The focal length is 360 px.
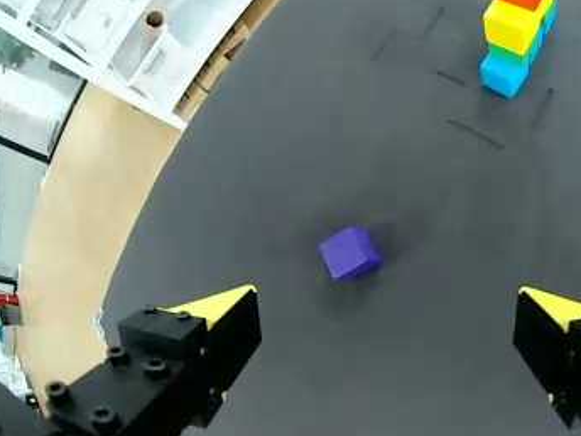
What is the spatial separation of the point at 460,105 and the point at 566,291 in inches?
6.86

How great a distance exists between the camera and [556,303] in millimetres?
74

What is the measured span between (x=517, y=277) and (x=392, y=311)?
99mm

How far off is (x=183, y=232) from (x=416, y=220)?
268mm

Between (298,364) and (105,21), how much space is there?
1.385m

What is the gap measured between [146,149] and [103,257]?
0.690 meters

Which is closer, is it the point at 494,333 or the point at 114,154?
the point at 494,333

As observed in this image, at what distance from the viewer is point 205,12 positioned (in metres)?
1.508

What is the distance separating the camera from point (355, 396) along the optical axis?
0.271 m

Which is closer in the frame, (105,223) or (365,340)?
(365,340)

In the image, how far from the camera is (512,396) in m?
0.203

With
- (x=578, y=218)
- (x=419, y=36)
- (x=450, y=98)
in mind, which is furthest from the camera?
(x=419, y=36)

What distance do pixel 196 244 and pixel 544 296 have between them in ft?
1.180

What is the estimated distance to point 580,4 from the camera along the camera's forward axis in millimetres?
199

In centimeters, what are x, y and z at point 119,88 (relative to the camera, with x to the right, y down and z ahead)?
(-75.7, -49.2, 131.4)

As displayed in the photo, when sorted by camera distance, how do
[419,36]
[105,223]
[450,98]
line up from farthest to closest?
1. [105,223]
2. [419,36]
3. [450,98]

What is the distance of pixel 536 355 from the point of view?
7.6 cm

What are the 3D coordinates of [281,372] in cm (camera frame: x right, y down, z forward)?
(-1.6, 14.4, 31.2)

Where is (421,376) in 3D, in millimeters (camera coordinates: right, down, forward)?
(92, 126, 244)

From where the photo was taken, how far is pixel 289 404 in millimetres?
302

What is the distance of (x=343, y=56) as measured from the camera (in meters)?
0.329

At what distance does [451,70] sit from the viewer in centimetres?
26.5
